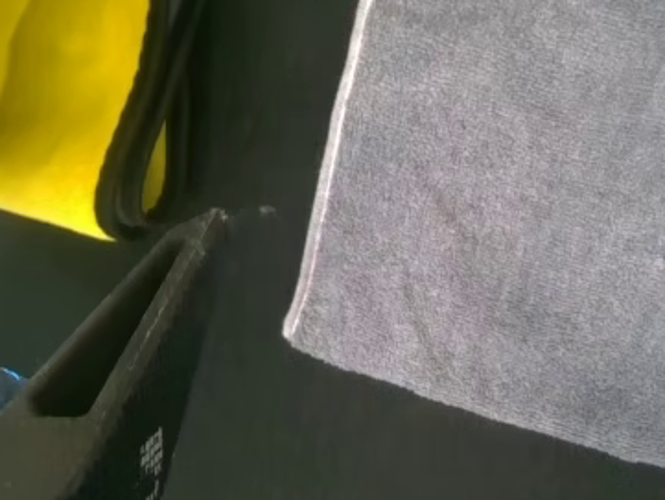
<question>Determine whether the spot at (594, 390) or the spot at (69, 261) is closer to the camera.</question>
<answer>the spot at (594, 390)</answer>
<question>Depth reading at the spot at (509, 126)? Report lengths in centimeters.</question>
<answer>about 23.1 cm</answer>
<question>Distance of the spot at (192, 67) from the lens? Report lengths in centimeters.</question>
<answer>about 27.7 cm</answer>
<question>Compute the depth of the spot at (632, 467) in camera coordinates. Report lengths in centimeters.</question>
<answer>about 24.6 cm</answer>
<question>What's the depth of the spot at (100, 231) in this frame? Report lengths in centimeters.</question>
<answer>about 27.3 cm</answer>
<question>Give me the range from the camera to the spot at (111, 69). Report lengths in centimeters.</question>
<answer>about 25.9 cm</answer>
